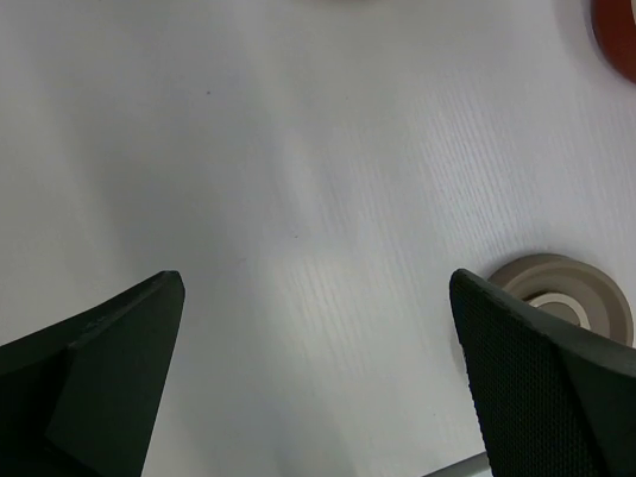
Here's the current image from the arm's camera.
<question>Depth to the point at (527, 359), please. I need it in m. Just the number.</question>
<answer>0.096</answer>
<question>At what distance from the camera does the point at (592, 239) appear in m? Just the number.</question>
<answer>0.328</answer>
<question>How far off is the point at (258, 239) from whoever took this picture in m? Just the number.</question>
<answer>0.299</answer>
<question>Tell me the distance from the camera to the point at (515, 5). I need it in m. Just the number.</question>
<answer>0.295</answer>
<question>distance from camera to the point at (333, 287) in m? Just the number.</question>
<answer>0.310</answer>
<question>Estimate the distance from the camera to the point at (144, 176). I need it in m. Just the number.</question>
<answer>0.284</answer>
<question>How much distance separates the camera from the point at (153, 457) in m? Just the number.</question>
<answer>0.314</answer>
